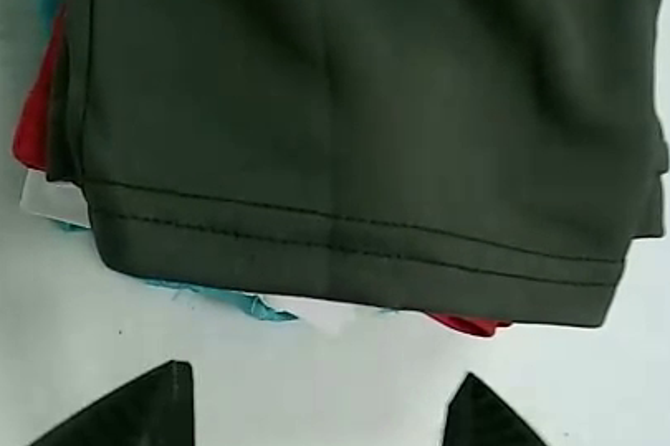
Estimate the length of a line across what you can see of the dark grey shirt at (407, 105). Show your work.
Physical span ≈ 14.6 cm
Edge pixels: (48, 105), (655, 105)
Apparent span = 655 - 48 = 607 px
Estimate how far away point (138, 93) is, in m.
0.153
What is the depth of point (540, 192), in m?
0.178
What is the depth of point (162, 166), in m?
0.150
